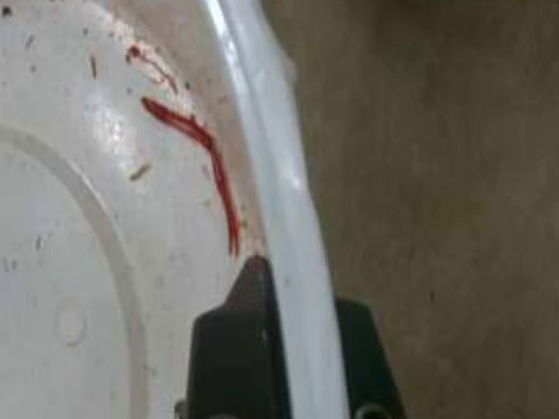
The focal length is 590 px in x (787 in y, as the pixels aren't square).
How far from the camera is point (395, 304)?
28.77 inches

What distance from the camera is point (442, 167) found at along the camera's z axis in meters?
0.721

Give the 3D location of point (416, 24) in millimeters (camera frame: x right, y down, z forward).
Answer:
(164, -167, 733)

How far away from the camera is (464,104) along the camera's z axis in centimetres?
71.7

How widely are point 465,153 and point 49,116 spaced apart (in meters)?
0.599

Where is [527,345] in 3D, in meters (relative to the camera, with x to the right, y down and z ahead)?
(0.282, 0.118, 0.692)

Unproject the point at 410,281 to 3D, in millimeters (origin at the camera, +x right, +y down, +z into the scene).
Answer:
(158, 66, 727)

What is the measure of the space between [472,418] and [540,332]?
0.107m

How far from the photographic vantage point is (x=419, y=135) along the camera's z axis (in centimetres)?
72.9

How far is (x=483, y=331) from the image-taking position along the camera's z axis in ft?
2.312

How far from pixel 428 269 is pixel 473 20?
0.740ft

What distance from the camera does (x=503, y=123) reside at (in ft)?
2.316

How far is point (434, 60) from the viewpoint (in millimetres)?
727

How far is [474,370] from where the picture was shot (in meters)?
0.706

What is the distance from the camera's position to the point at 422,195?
0.726 meters
